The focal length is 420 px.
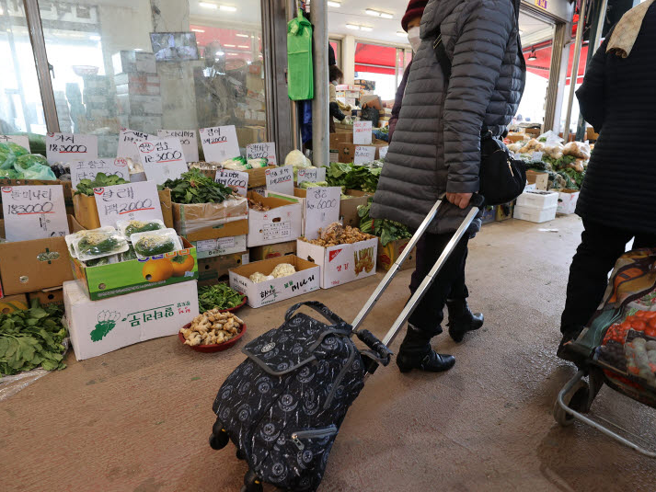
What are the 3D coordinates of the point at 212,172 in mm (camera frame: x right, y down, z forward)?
(-954, -614, 3537)

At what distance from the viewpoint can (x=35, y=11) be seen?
3.46m

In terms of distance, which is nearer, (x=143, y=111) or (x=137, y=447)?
(x=137, y=447)

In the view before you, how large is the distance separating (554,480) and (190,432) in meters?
1.44

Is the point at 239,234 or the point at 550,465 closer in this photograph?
the point at 550,465

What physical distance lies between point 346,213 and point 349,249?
1.87ft

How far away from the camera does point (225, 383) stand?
1468 mm

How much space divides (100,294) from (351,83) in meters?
12.0

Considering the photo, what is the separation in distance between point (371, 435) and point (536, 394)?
2.94 feet

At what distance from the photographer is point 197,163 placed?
152 inches

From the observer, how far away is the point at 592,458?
162 centimetres

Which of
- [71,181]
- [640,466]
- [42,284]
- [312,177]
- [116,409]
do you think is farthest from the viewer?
[312,177]

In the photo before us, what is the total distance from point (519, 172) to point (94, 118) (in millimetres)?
3718

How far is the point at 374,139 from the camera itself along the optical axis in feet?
20.2

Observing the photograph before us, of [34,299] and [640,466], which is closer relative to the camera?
[640,466]

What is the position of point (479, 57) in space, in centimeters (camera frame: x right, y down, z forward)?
(58, -71, 157)

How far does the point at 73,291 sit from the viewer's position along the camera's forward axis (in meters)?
2.38

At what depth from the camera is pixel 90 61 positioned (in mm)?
3803

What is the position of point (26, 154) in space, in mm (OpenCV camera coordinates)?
(-2171, -656, 3104)

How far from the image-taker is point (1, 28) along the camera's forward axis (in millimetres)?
3402

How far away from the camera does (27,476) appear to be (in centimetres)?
155

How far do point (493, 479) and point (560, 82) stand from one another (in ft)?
32.6

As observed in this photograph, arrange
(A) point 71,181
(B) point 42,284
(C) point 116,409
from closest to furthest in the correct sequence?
1. (C) point 116,409
2. (B) point 42,284
3. (A) point 71,181
